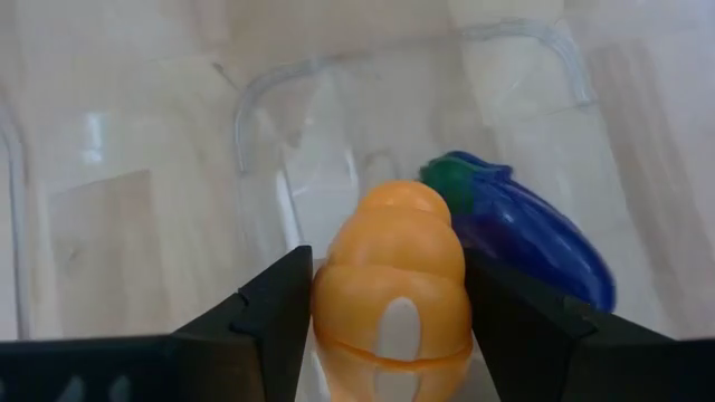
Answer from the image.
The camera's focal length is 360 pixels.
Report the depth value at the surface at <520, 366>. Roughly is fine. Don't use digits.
Eight centimetres.

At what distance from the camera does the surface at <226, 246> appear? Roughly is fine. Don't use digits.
Fourteen centimetres.

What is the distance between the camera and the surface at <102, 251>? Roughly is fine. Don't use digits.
Fourteen centimetres.

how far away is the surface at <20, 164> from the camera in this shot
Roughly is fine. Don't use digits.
Fifteen centimetres.

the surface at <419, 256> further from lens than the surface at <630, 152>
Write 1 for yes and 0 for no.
0

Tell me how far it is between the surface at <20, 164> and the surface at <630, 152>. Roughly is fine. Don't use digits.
Twenty-four centimetres.

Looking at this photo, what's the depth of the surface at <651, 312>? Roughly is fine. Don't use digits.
Thirteen centimetres.

